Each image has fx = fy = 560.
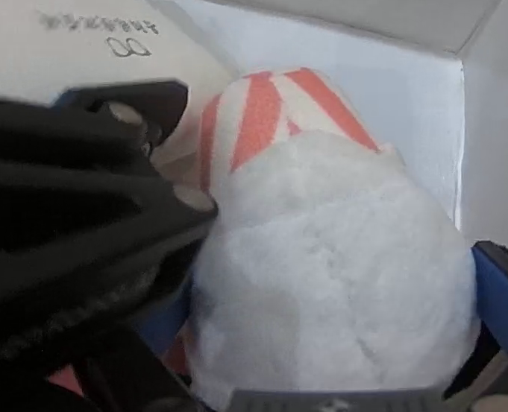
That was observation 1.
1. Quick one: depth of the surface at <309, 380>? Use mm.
109
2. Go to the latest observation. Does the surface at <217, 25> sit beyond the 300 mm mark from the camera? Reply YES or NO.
NO
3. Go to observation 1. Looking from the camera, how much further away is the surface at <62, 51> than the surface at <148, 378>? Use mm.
51
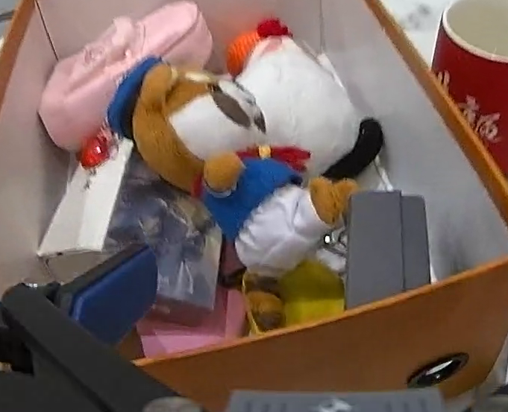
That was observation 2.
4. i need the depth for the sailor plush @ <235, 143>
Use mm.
253
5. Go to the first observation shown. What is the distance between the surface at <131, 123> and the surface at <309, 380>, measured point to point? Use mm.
61
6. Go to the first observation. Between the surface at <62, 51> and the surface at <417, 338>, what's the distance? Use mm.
101
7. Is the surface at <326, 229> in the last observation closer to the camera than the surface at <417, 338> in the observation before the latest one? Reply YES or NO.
NO
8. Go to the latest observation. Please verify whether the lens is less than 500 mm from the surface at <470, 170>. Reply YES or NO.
YES
